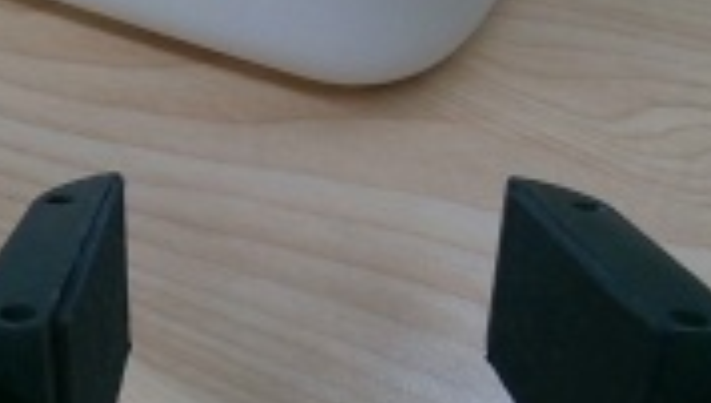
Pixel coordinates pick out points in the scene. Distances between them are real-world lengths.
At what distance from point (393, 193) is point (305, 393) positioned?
0.051 m

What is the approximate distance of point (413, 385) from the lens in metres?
0.169

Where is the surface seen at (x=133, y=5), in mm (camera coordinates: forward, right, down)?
(208, -54, -48)

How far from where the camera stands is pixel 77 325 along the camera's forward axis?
0.253 feet

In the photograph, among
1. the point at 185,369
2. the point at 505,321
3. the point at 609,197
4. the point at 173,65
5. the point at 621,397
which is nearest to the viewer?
the point at 621,397

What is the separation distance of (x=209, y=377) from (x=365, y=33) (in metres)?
0.079

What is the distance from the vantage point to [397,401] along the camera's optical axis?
0.547 feet

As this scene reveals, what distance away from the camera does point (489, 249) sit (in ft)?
0.612

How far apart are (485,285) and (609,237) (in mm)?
90

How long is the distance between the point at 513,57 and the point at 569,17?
0.066ft

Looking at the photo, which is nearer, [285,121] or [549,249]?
[549,249]

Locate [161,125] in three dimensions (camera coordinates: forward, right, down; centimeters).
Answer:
(20.7, -4.7, -1.8)

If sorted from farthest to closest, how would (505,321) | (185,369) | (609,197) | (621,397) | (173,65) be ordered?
(173,65) > (609,197) > (185,369) > (505,321) > (621,397)

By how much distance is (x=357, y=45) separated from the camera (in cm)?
19.1

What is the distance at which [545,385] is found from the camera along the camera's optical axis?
3.79 inches

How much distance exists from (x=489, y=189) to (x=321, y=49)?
1.89 inches

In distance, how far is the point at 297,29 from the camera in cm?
19.0

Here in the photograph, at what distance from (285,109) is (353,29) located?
1.23 inches

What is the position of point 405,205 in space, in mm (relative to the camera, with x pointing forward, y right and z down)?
(193, 10, 1)

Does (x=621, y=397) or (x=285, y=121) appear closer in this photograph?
(x=621, y=397)

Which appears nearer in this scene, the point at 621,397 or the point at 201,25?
the point at 621,397

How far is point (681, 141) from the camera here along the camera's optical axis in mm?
203

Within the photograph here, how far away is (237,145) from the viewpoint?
0.203m
